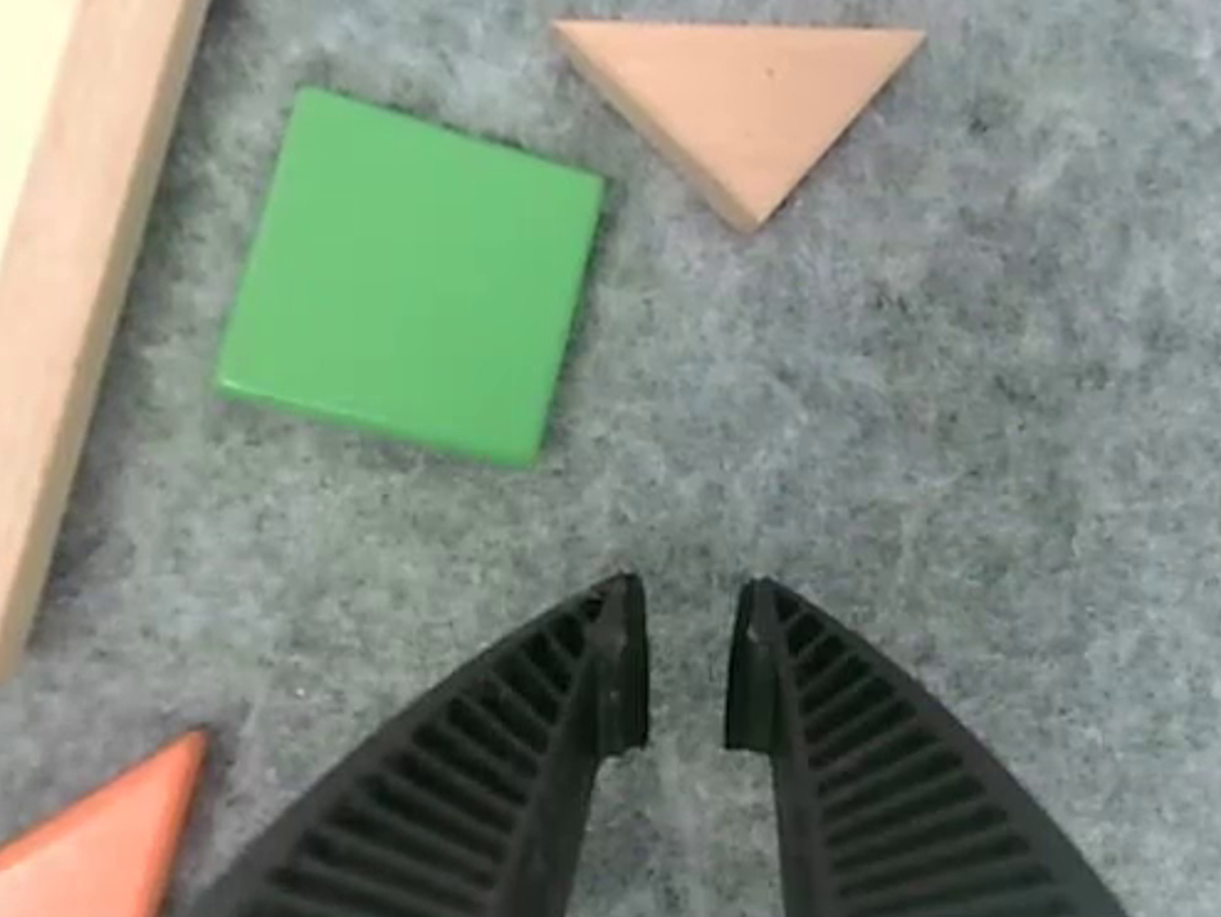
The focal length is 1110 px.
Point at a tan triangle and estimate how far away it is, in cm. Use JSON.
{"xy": [745, 92], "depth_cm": 13.3}
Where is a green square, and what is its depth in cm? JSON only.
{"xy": [414, 278], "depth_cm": 12.0}
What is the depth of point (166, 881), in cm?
11.3
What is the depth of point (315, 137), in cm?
11.9
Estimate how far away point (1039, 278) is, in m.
0.150
